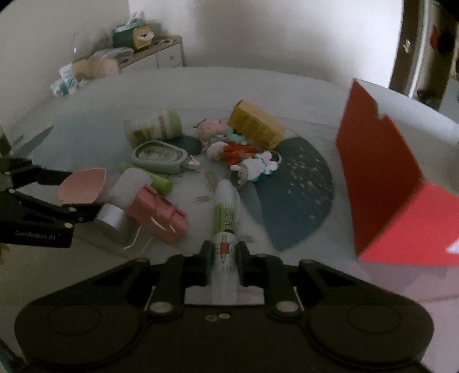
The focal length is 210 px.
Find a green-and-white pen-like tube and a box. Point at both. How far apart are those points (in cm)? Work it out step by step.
Green-and-white pen-like tube: at (225, 277), depth ≈ 13.0 cm
Box: at (247, 118), depth ≈ 24.3 cm
Offset in the image plane ≈ 14.8 cm
Depth offset = 24.3 − 13.0 = 11.3 cm
Distance = √(offset in the image plane² + depth offset²) = √(14.8² + 11.3²) = 18.6 cm
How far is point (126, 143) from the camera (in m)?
0.294
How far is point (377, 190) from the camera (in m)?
0.141
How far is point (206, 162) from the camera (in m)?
0.254
